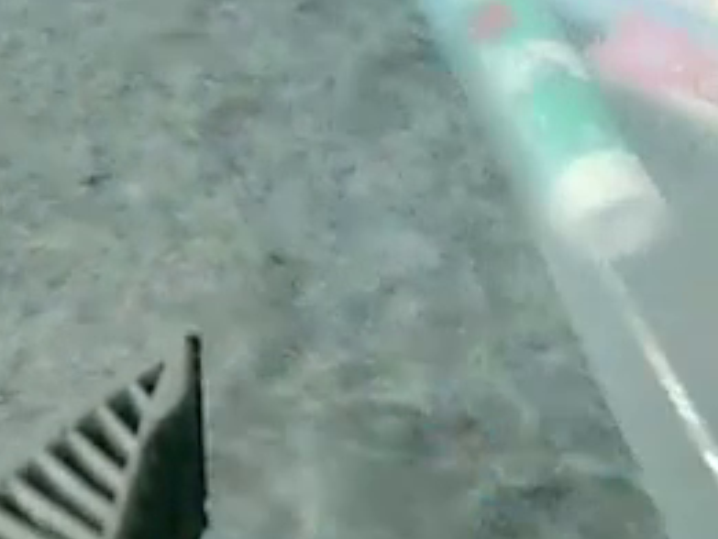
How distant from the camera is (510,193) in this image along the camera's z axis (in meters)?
0.237

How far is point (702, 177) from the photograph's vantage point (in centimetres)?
23.1

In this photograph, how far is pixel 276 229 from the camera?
0.804 ft

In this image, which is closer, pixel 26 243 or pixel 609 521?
pixel 609 521

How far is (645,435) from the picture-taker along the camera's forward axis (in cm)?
20.8

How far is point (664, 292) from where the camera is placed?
0.220 m

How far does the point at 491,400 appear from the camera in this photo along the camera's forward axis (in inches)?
8.32

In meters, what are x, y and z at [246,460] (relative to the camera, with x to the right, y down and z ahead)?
(-0.019, 0.033, 0.216)

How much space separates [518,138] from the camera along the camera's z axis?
0.796 feet

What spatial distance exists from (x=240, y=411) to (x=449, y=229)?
0.051 metres

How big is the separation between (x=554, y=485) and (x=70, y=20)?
0.168 metres

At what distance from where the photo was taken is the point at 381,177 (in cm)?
24.5

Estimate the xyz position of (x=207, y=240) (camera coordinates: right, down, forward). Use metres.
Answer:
(-0.031, -0.006, 0.249)

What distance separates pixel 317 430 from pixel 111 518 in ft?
0.383

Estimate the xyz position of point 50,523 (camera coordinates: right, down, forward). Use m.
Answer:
(-0.024, 0.020, 0.099)

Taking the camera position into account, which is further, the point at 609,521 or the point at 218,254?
the point at 218,254

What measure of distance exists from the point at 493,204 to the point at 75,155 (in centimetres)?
9.7

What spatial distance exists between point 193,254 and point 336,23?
0.065 metres

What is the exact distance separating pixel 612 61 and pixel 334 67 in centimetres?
5.9

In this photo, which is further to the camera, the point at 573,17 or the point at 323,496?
the point at 573,17

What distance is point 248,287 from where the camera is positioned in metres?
0.238
